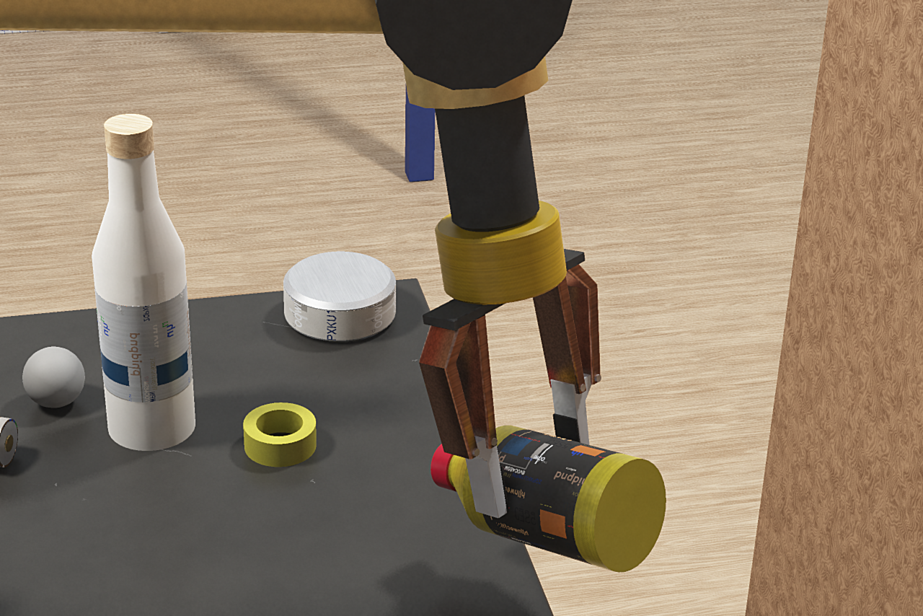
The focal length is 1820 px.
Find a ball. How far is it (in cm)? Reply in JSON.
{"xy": [53, 377], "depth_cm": 125.7}
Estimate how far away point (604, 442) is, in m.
2.596
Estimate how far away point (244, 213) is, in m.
3.153
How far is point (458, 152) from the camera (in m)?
0.988
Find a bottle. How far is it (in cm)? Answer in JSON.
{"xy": [141, 299], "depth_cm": 118.1}
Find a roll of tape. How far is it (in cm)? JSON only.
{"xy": [280, 446], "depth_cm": 122.2}
